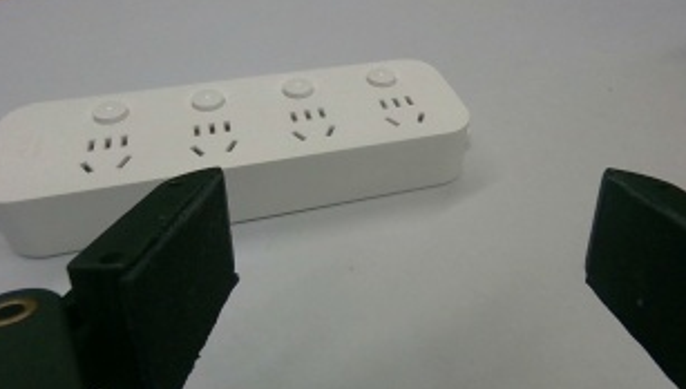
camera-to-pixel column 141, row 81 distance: 12.0 inches
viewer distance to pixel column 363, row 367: 6.4 inches
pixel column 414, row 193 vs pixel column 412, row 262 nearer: pixel column 412, row 262
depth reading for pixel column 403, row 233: 8.2 inches
